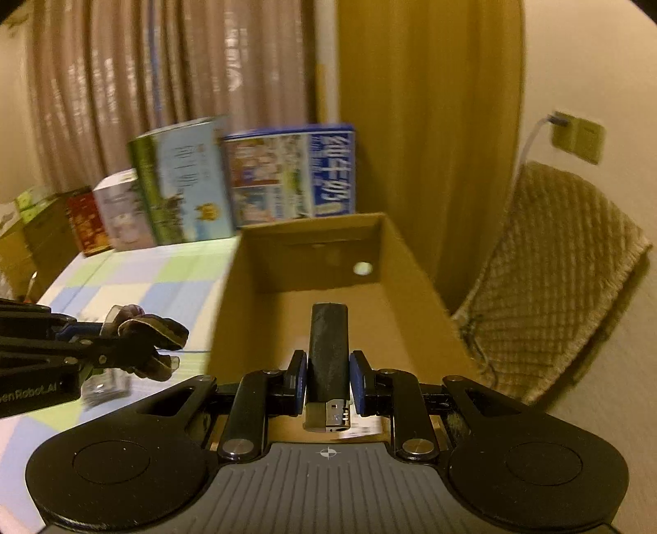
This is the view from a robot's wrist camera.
pixel (545, 108) z distance from camera = 0.520 m
lens-to-pixel (481, 114) distance = 0.628 m
lens-to-pixel (93, 210) distance = 0.595 m
pixel (460, 303) distance from viewpoint = 0.999 m
pixel (356, 44) observed depth = 0.526 m
camera-nearest of pixel (246, 73) and pixel (132, 351) = Pixel (132, 351)
